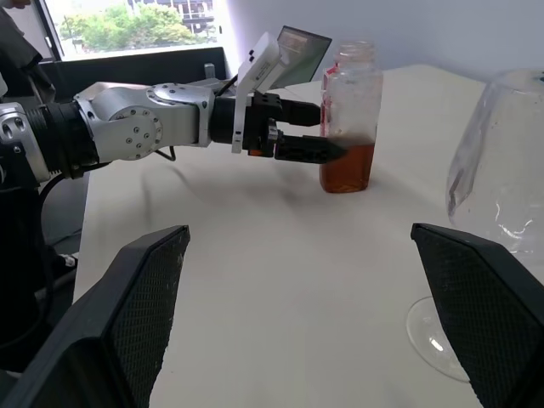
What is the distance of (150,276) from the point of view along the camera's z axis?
74 mm

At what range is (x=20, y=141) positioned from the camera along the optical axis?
0.950 ft

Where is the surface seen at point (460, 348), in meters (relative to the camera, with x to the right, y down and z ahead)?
(0.047, 0.035, 0.079)

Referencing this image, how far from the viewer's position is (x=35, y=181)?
1.011 feet

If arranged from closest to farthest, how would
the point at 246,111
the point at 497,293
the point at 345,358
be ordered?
the point at 497,293 → the point at 345,358 → the point at 246,111

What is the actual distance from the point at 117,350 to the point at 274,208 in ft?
1.073

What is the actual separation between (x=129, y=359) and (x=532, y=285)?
0.080m

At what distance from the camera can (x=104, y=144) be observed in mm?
317

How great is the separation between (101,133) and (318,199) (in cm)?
23.9

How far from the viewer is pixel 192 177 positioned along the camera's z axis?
0.454m

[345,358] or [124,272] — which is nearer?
[124,272]

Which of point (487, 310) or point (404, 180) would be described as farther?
point (404, 180)

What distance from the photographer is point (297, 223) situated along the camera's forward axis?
361 millimetres

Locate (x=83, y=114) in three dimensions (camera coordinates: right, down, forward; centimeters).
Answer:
(-16.6, -8.1, 30.9)

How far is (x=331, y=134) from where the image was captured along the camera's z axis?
0.369 meters

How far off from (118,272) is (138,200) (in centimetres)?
37.0

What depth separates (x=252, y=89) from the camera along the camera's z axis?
33.4 centimetres

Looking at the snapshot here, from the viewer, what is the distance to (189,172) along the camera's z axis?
464 millimetres

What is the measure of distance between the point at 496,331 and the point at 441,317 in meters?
0.021

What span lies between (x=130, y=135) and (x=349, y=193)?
25.1 cm

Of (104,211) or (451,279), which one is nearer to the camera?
(451,279)

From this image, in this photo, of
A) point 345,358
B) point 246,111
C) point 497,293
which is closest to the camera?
point 497,293

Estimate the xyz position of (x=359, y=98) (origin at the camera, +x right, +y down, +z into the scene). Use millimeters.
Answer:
(99, -108, 346)
